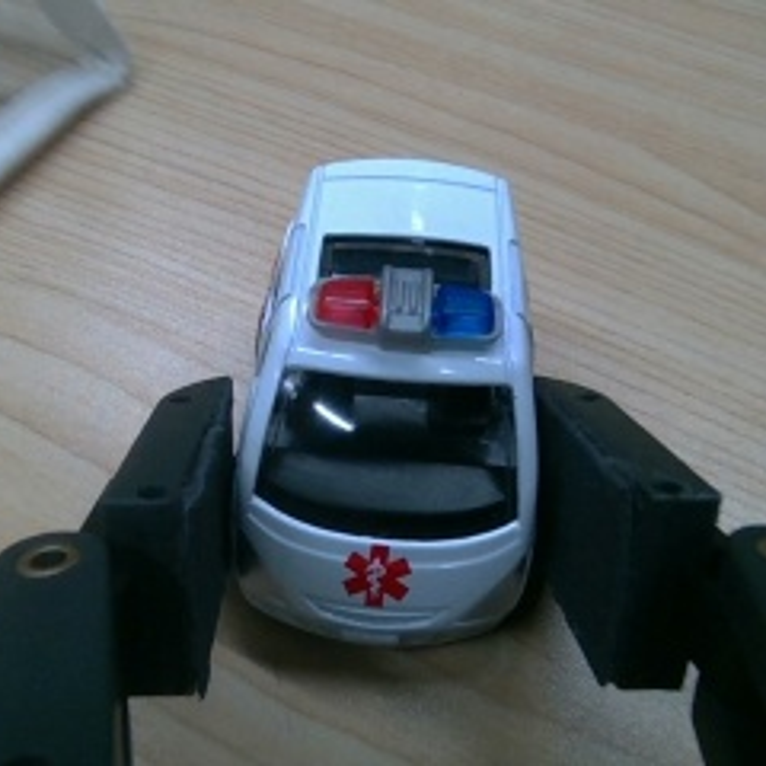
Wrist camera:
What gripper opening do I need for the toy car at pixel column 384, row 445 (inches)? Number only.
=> 1.3
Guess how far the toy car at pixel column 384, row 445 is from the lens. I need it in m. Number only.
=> 0.081
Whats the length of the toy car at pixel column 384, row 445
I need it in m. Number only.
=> 0.063
